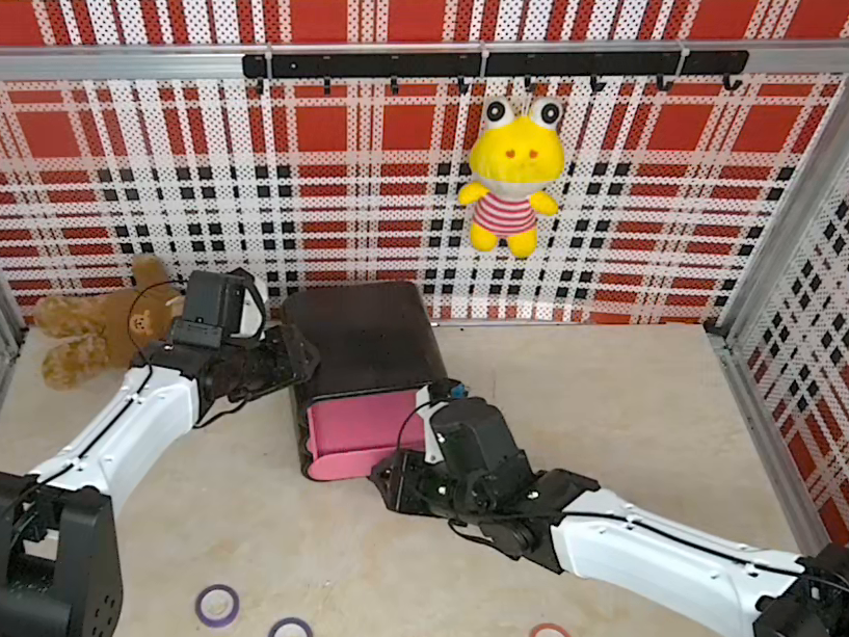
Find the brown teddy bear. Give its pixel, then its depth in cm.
(94, 336), 114.5 cm
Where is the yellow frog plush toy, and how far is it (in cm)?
(516, 155), 93.4 cm
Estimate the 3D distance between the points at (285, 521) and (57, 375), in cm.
39.1
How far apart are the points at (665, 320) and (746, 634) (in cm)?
88.1
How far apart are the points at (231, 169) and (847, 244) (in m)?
0.84
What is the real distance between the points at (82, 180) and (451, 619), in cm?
77.7
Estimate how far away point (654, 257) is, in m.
1.19
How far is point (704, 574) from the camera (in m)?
0.52
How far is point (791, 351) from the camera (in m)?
1.14
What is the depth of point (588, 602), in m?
0.94
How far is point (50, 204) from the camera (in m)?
1.11
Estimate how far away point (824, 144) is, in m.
1.00
